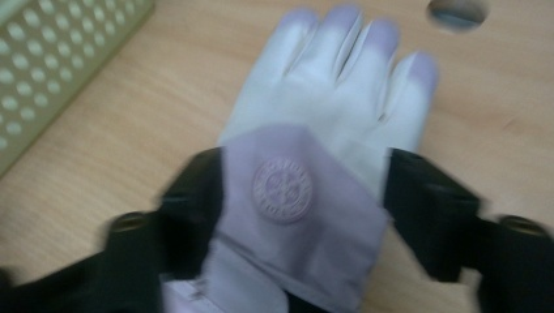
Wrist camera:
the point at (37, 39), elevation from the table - 5.7 cm
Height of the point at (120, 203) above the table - 0.0 cm
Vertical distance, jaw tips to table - 9.1 cm
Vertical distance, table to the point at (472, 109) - 0.0 cm
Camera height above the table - 19.7 cm
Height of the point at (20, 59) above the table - 5.5 cm
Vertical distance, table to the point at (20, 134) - 1.6 cm
